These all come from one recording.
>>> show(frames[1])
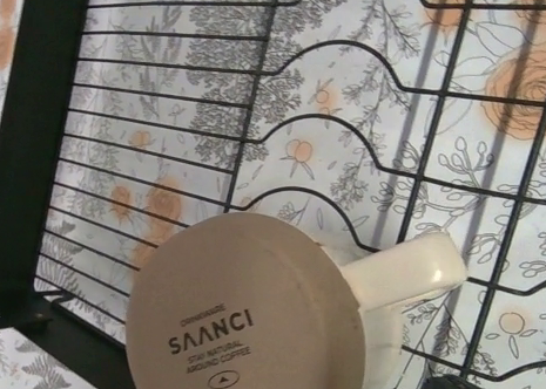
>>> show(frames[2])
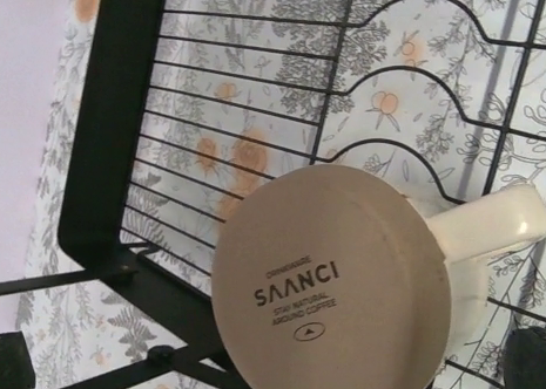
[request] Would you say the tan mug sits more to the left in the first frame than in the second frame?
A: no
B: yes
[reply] B
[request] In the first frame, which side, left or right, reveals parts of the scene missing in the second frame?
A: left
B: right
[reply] B
